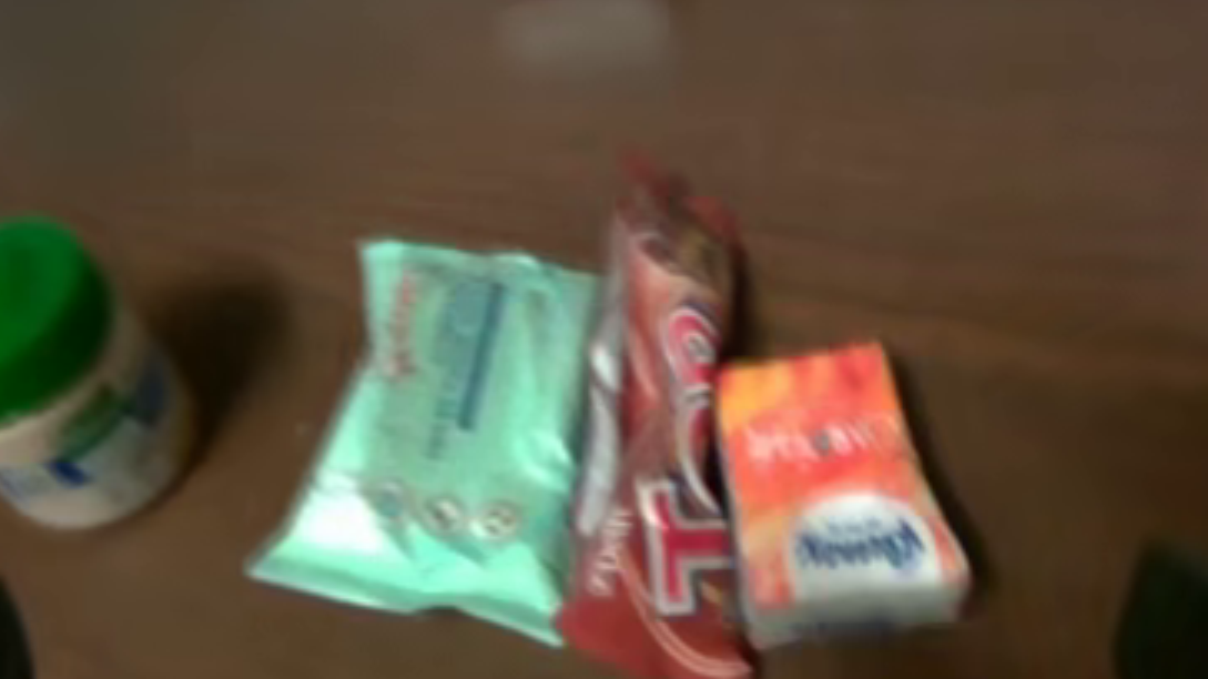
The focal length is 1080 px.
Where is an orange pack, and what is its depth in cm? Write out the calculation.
Position in the image: (853, 564)
Opposite edges: (821, 355), (862, 631)
Apparent span = sqrt((862 - 821)^2 + (631 - 355)^2) = 279 px
Real span: about 7.0 cm
Distance = focal length * real span / apparent span = 1080 * 7.0 / 279 = 27.1 cm
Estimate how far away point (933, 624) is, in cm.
26.6
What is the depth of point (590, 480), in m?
0.30
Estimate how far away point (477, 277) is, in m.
0.33
